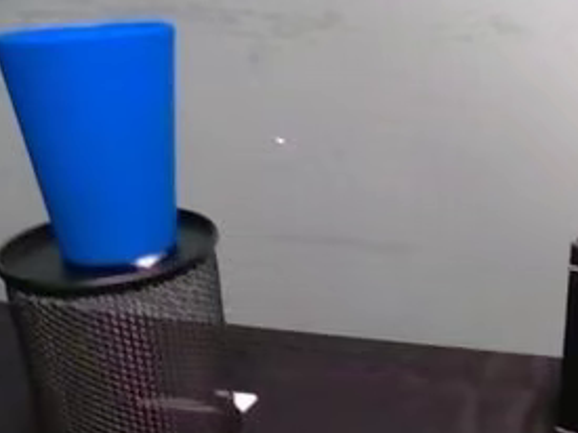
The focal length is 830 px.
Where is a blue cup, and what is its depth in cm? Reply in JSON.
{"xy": [87, 83], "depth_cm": 27.4}
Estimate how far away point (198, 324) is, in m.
0.319
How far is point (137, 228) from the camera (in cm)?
30.4
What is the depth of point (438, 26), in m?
0.642
